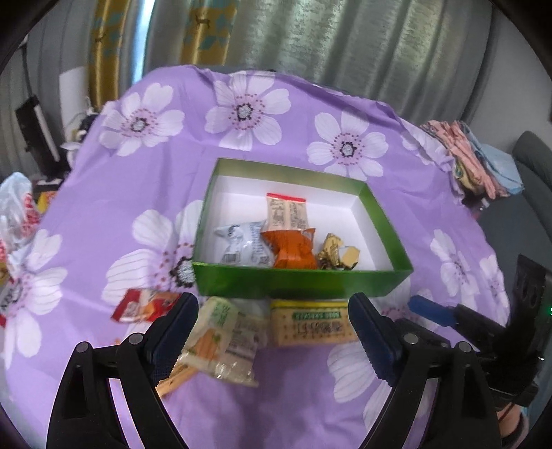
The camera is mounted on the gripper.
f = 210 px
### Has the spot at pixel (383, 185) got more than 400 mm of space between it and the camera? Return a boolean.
true

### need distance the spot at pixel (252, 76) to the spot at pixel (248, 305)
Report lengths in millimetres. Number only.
529

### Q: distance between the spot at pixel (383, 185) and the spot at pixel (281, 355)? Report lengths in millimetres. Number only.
504

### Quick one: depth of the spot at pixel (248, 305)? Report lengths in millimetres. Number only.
239

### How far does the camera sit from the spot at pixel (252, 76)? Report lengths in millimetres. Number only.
434

